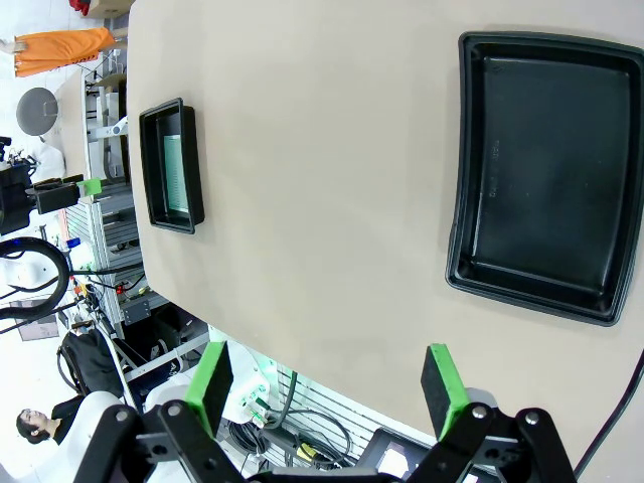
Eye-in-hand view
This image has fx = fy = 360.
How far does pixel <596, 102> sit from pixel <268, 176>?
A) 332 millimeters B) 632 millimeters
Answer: A)
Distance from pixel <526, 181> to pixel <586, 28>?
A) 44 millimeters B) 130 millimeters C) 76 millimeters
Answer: B)
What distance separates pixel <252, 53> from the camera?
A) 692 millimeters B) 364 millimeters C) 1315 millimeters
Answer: B)
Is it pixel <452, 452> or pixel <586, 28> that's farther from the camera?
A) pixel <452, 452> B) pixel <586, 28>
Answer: B)
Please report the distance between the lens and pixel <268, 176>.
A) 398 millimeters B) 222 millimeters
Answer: A)
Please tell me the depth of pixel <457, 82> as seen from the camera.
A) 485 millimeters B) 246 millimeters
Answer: B)
